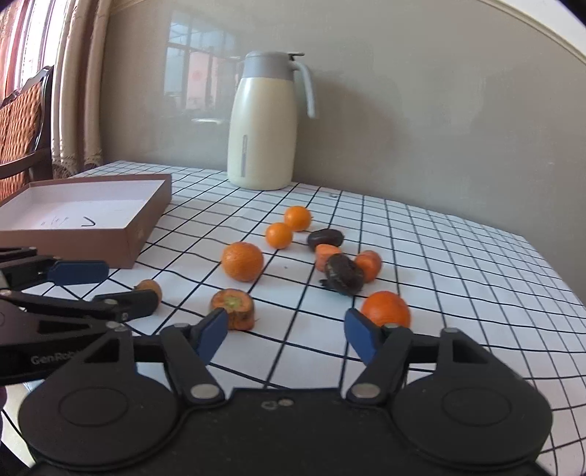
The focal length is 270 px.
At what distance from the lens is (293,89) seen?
0.451 metres

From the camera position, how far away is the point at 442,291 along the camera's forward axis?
0.898ft

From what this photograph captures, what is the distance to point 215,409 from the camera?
0.166 ft

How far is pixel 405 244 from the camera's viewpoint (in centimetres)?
37.2

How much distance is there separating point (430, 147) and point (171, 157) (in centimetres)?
65.5

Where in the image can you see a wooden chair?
[22, 128]

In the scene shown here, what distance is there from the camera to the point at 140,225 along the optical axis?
28.0 cm

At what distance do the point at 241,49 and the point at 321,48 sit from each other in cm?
18.9

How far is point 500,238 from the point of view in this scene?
0.451 m

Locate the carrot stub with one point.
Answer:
(233, 308)

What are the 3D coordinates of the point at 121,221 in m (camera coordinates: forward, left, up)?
(0.346, 0.241, 0.040)

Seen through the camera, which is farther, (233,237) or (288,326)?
(233,237)

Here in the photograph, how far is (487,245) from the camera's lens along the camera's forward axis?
1.341ft

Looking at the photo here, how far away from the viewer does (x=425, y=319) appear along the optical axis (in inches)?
9.14

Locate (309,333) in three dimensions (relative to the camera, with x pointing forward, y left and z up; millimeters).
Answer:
(210, -19, -67)

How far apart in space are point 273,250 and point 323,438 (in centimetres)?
28.3

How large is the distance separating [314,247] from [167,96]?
61.8 centimetres

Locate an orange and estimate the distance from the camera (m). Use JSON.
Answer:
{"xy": [385, 308], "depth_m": 0.195}

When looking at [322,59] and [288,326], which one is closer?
[288,326]

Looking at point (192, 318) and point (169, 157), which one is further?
point (169, 157)
